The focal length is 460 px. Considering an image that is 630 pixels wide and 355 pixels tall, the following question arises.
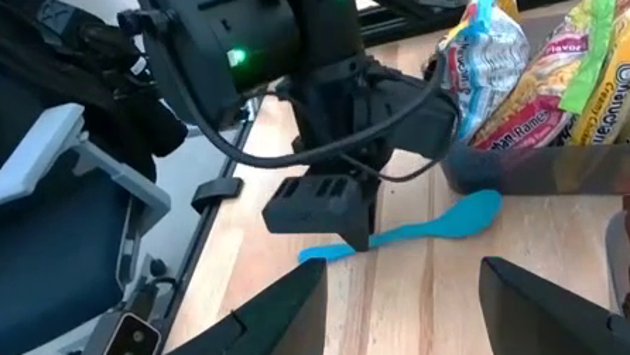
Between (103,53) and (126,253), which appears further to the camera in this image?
(126,253)

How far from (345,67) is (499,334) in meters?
0.22

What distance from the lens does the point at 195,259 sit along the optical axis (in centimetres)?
46.2

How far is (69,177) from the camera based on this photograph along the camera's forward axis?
3.650 ft

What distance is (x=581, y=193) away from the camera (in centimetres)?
33.6

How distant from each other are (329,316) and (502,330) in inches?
10.91

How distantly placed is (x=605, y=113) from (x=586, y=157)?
41 millimetres

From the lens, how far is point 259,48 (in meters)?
0.24

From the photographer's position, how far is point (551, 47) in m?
0.32

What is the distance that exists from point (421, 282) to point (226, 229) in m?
0.22

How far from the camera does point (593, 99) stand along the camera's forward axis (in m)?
0.28

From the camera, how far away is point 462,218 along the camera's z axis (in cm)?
36.3

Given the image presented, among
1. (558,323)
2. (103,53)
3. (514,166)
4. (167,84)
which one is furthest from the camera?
(103,53)

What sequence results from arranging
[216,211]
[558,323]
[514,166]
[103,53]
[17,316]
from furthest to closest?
[17,316] → [103,53] → [216,211] → [514,166] → [558,323]

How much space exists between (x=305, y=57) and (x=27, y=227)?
42.32 inches

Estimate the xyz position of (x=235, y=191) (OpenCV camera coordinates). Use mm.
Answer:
(-85, 16, 505)

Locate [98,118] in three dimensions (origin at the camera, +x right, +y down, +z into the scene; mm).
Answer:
(-475, -129, 1059)

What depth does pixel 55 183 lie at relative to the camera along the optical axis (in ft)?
3.65

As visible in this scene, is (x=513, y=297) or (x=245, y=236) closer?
(x=513, y=297)

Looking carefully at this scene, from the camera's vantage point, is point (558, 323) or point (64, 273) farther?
point (64, 273)

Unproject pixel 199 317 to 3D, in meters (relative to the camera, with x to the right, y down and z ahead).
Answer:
(-0.100, 0.123, 0.405)

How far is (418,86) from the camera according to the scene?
305 millimetres

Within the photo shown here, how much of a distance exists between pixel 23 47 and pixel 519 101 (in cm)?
98.1
